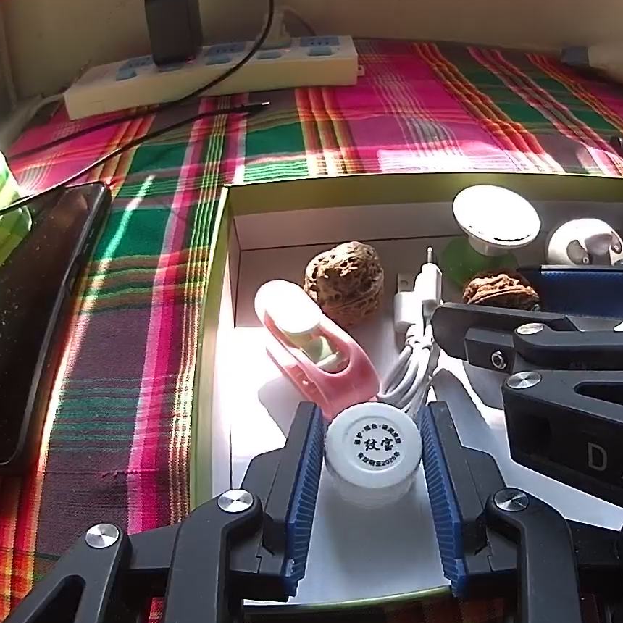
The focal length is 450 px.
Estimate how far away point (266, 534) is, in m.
0.072
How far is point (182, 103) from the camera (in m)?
0.308
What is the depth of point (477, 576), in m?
0.064
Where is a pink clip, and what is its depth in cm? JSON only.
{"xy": [353, 383], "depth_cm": 12.8}
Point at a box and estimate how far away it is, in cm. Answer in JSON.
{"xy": [364, 556], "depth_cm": 11.1}
